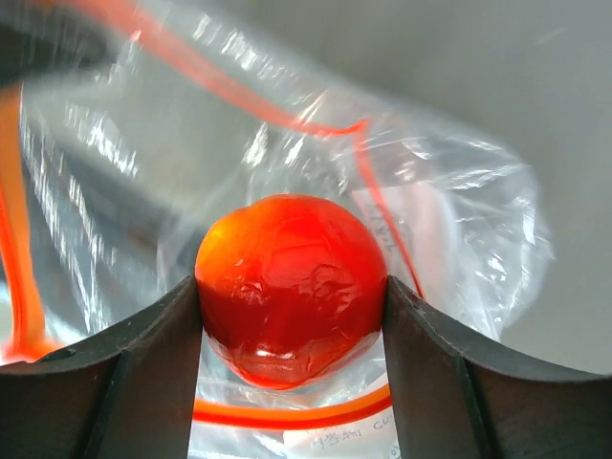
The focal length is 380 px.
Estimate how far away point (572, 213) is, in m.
0.203
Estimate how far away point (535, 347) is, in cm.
23.5
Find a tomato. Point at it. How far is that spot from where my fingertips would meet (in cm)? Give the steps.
Where the fingertips would meet: pixel (296, 283), depth ≈ 14.9 cm
Tomato: pixel (292, 272), depth ≈ 11.9 cm
Ahead = object depth - fingertip depth = 11.9 - 14.9 = -3.0 cm
Right of the fingertips ≈ -0.1 cm
Down from the fingertips ≈ -0.8 cm
Straight-line distance = √(ahead² + right² + down²) = √((-3.0)² + (-0.1)² + (-0.8)²) = 3.1 cm
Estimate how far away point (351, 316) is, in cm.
12.3
